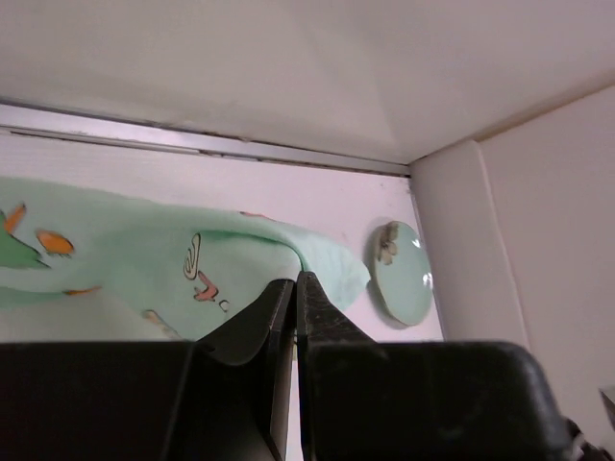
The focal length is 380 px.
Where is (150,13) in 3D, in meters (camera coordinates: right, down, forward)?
(-0.118, -0.163, 0.274)

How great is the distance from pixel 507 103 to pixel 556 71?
96 millimetres

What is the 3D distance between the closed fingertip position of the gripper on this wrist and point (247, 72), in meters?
0.295

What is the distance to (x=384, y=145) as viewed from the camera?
0.713 metres

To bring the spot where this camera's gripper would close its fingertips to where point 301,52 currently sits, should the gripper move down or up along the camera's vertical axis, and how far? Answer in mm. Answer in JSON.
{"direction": "up", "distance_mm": 193}

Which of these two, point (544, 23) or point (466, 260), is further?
point (466, 260)

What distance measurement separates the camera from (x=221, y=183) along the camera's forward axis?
0.478 metres

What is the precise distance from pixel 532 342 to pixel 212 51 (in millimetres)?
764

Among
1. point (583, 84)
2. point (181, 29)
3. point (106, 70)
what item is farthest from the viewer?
point (583, 84)

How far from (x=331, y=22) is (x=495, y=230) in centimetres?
60.6

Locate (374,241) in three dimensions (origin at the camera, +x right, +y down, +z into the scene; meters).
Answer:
(0.117, 0.010, 0.686)

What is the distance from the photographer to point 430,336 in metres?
0.769

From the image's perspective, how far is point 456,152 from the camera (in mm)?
824

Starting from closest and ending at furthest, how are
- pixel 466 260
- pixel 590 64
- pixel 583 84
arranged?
1. pixel 590 64
2. pixel 583 84
3. pixel 466 260

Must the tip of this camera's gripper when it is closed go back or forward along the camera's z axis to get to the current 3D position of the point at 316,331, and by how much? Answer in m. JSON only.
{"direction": "back", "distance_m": 0.065}

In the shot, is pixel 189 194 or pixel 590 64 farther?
pixel 590 64

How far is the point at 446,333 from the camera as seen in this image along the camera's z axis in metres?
0.845

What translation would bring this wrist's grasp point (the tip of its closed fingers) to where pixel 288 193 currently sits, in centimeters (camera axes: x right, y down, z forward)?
(-2.6, -7.9, 41.0)

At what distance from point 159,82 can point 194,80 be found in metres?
0.033

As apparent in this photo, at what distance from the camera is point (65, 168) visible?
354mm

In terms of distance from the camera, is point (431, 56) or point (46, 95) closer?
point (46, 95)

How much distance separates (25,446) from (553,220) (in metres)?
0.829

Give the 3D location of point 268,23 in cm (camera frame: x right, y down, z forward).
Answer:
(-3.5, -17.6, 31.0)

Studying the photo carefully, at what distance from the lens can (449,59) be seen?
43.2 cm

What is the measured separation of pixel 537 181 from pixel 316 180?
0.441m

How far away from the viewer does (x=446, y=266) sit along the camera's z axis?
2.791 feet

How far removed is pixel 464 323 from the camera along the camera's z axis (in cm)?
82.7
